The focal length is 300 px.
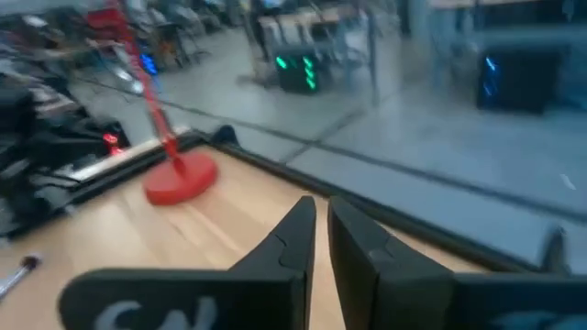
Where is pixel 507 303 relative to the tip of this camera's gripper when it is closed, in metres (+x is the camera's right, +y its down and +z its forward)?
(0.015, -0.002, -0.074)

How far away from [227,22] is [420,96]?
2.91 m

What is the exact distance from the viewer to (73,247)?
0.47 metres

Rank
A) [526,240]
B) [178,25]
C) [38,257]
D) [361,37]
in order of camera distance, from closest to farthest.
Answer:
1. [38,257]
2. [526,240]
3. [361,37]
4. [178,25]

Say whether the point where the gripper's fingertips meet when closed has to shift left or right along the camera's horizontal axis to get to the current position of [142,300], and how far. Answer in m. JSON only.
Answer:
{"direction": "left", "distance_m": 0.028}

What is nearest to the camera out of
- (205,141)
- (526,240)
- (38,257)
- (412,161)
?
(38,257)

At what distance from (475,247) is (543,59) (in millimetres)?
2685

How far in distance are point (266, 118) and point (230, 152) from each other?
246.1 centimetres

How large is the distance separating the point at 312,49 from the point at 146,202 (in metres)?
3.19

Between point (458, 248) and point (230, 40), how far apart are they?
15.854 feet

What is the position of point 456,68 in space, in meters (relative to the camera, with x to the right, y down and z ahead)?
(1.655, -0.988, 3.002)

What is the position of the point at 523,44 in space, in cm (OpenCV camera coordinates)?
(184.3, -97.1, 236.0)

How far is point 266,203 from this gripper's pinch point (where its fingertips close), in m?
0.38

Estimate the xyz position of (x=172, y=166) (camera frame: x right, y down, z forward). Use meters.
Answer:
(-0.239, 0.002, 0.589)

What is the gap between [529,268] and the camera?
0.998 feet

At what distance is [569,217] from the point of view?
1.48 m

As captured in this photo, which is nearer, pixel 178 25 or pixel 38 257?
pixel 38 257

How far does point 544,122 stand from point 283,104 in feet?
7.57

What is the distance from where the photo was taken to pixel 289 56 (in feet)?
11.38

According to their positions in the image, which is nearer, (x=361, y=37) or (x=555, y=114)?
(x=555, y=114)

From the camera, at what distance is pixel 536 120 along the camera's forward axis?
2292 millimetres

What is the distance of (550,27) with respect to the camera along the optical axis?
2.30 metres

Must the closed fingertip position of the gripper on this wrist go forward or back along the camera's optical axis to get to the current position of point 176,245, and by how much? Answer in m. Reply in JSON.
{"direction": "forward", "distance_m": 0.327}

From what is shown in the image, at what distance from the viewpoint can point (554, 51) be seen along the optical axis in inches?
91.22

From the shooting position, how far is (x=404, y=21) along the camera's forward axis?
339.4cm

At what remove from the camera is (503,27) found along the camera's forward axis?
248.0cm

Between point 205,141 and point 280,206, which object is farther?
point 205,141
